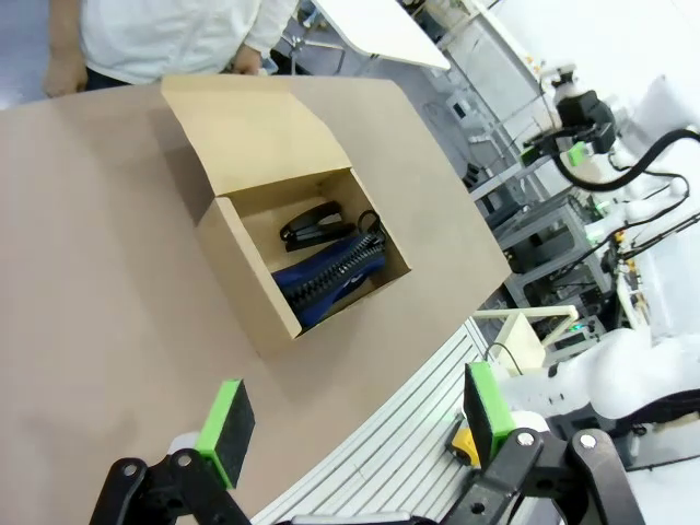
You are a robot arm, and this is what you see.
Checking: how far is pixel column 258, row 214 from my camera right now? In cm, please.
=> 55.1
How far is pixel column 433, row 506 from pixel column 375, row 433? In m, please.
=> 0.215
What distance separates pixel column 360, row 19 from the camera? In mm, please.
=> 1059
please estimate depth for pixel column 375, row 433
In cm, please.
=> 68.1
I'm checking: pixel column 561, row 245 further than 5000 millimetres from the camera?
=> Nope
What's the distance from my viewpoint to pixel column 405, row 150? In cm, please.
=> 85.9
